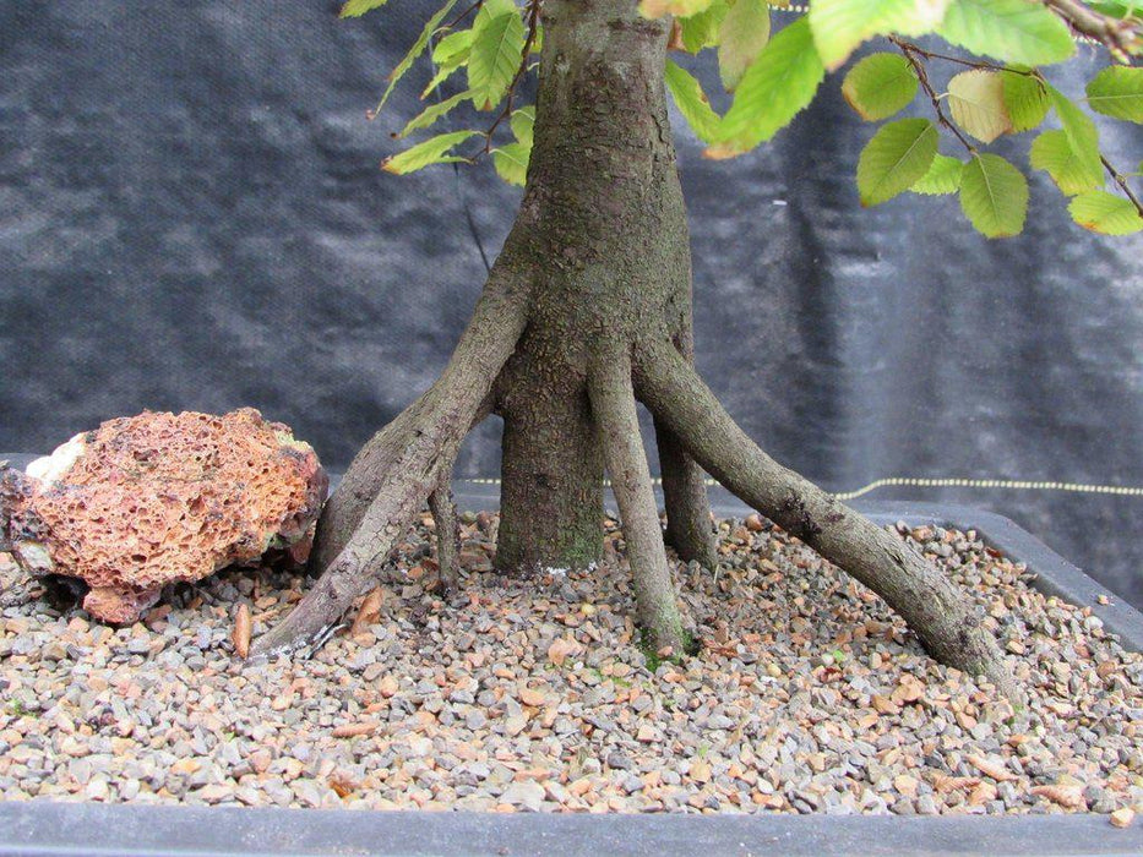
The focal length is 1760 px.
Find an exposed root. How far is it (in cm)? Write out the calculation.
Pixel: (406, 467)
Edges: (262, 658), (527, 272)
Span in pixels = sqrt((527 - 262)**2 + (658 - 272)**2) = 468 px
Real span ~ 16.0 cm
Distance = focal length * real span / span in pixels = 1760 * 16.0 / 468 = 60.2 cm
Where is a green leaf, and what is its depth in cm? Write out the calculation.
Pixel: (771, 92)
Edges: (722, 157), (811, 36)
Span in pixels = sqrt((811 - 722)**2 + (157 - 36)**2) = 150 px
Real span ~ 3.4 cm
Distance = focal length * real span / span in pixels = 1760 * 3.4 / 150 = 39.9 cm
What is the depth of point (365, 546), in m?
0.576
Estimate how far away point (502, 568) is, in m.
0.636
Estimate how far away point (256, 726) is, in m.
0.517
